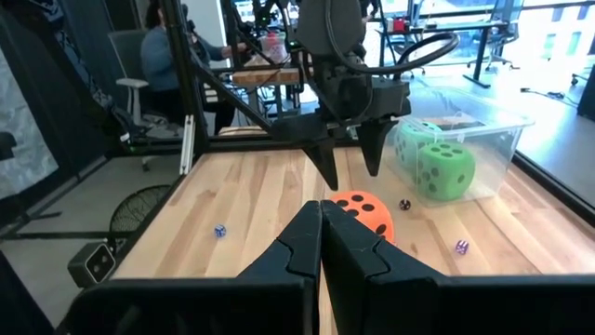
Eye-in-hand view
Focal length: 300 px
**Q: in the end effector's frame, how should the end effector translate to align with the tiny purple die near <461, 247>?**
I'd say 8.8 inches to the right and 8.1 inches down.

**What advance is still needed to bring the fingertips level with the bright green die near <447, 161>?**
Something like 14.2 inches.

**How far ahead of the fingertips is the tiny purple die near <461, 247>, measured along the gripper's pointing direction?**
Looks like 10.4 inches.

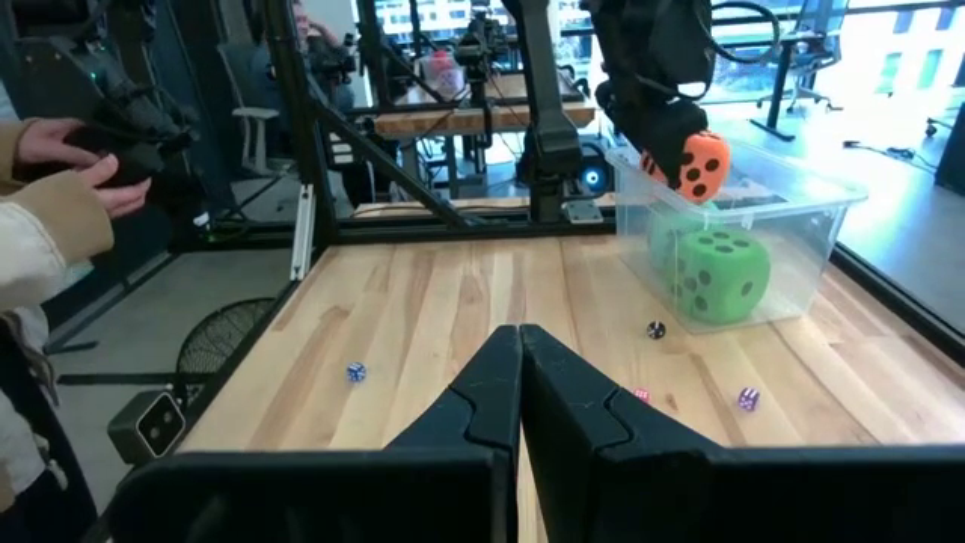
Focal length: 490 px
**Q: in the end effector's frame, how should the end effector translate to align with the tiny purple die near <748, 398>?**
I'd say 8.9 inches to the right and 8.0 inches down.

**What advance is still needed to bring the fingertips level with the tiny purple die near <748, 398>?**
Something like 10.5 inches.

